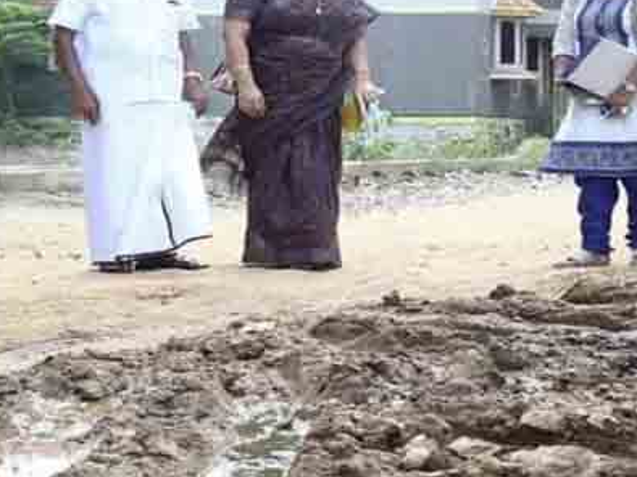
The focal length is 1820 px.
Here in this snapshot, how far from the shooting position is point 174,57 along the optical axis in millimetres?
8067

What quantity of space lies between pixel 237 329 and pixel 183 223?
2.33 m

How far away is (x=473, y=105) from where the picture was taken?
34.4 meters

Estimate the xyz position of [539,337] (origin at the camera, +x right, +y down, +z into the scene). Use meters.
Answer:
(0.69, 0.31, 5.71)

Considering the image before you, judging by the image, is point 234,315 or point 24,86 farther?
point 24,86

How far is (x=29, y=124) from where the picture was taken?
31061 millimetres

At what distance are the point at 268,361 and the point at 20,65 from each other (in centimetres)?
2683

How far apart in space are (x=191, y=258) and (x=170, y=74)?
102 centimetres

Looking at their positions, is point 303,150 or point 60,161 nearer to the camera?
point 303,150

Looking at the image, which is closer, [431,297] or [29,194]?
[431,297]

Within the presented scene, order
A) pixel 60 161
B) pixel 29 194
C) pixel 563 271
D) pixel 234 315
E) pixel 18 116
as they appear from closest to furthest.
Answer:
pixel 234 315, pixel 563 271, pixel 29 194, pixel 60 161, pixel 18 116

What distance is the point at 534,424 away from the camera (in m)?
4.14

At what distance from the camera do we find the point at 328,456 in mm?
3878

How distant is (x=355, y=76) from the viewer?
813 cm

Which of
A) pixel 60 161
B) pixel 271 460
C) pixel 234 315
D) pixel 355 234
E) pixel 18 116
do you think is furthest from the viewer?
pixel 18 116

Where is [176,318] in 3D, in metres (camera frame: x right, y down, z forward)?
(-0.49, 0.27, 6.26)

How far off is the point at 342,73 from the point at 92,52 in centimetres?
110

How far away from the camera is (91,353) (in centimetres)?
525

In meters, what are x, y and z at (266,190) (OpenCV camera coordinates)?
(-0.23, -0.21, 8.13)

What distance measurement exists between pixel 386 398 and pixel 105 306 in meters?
2.12

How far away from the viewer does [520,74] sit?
36.2m

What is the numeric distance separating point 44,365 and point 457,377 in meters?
1.14

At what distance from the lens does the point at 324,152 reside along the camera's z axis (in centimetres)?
813
